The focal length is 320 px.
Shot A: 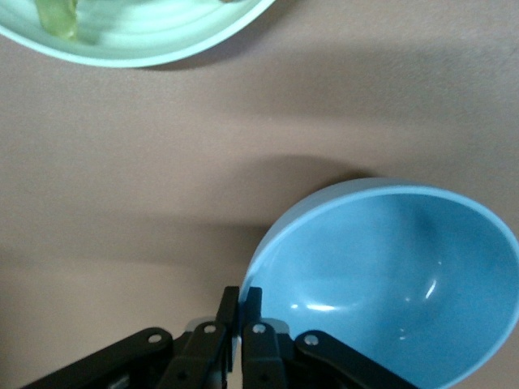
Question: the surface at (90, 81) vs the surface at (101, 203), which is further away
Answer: surface at (101, 203)

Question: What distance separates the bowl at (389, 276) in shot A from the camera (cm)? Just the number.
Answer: 18.5

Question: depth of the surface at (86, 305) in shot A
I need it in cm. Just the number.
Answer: 22.9

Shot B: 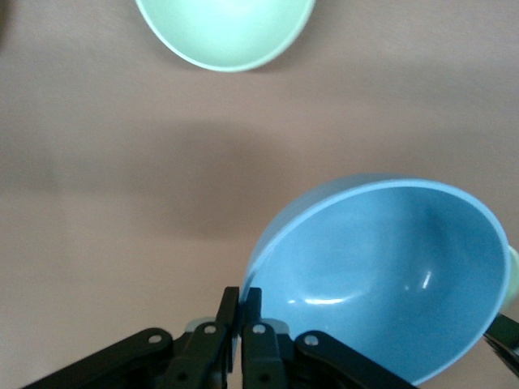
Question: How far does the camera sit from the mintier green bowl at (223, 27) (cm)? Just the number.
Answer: 27.1

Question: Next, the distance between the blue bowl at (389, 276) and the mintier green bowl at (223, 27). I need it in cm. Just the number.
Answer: 23.9

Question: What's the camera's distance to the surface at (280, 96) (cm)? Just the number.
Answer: 30.9

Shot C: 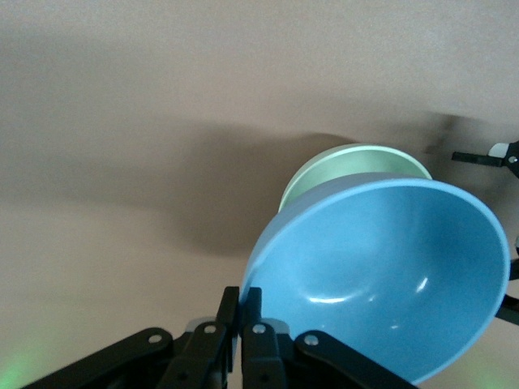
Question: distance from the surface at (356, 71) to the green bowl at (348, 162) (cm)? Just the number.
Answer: 7.5

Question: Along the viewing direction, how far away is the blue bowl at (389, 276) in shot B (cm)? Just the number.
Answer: 18.8

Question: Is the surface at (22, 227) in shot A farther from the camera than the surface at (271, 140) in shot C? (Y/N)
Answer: N

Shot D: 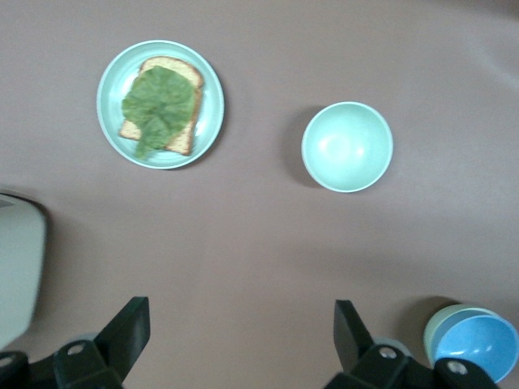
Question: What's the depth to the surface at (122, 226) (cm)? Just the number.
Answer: 54.0

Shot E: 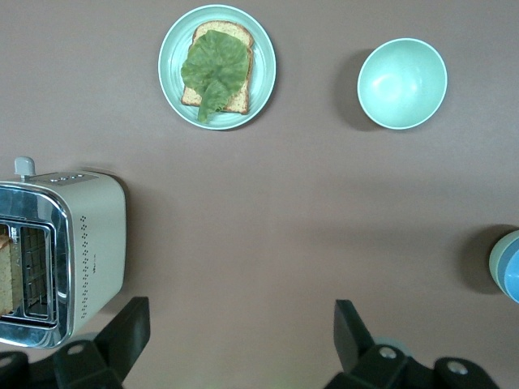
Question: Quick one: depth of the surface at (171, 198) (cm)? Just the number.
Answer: 59.5

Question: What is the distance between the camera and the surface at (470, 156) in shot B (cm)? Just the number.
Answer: 33.5

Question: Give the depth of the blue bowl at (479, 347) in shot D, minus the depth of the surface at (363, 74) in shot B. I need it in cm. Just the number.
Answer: 23.5

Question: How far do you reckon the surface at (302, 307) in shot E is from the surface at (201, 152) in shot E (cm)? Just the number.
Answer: 35.7

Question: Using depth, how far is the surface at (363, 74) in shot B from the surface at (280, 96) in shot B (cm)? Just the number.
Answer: 8.1

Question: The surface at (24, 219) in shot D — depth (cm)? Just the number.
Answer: 48.5

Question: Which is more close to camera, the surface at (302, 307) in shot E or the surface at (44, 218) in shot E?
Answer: surface at (44, 218) in shot E

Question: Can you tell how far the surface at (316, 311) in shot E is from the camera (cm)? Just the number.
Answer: 61.6

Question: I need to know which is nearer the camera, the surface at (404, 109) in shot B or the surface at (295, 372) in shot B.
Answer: surface at (295, 372) in shot B

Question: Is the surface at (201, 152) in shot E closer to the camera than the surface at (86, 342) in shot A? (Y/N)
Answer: N

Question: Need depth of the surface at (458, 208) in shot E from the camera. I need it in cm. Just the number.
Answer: 56.1

